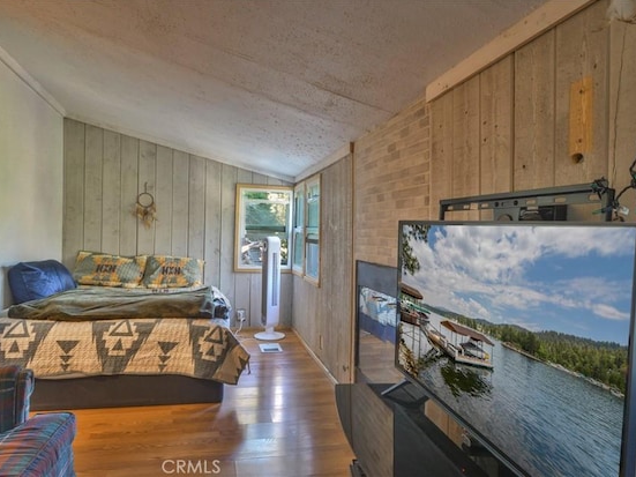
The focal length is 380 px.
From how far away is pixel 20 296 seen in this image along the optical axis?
10.3ft

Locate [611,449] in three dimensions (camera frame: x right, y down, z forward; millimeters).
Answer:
(515, 372, 687)

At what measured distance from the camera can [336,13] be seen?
1.39m

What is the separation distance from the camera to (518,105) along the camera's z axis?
1.29m

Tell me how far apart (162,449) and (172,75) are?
7.69 ft

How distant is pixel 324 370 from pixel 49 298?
2.53 meters

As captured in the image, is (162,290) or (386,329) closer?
(386,329)

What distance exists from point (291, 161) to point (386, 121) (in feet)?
6.24

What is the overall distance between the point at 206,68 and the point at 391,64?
44.8 inches

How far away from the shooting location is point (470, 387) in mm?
1072

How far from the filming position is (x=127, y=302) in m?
3.03

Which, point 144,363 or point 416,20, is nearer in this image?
point 416,20

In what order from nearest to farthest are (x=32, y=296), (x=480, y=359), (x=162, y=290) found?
(x=480, y=359)
(x=32, y=296)
(x=162, y=290)

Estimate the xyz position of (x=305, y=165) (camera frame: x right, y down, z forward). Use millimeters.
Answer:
(-142, -797, 4164)

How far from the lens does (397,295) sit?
1560 millimetres

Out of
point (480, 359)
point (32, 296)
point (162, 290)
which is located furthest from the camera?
point (162, 290)

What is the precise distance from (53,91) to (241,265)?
2.79m

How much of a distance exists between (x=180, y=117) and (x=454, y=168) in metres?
2.70

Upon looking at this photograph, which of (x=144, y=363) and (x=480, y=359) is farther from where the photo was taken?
(x=144, y=363)

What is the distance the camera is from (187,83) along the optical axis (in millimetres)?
2553

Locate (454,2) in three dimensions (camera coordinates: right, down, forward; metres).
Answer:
(0.43, -0.74, 1.21)

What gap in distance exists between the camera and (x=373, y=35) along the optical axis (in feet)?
4.86

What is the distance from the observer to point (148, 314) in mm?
2874
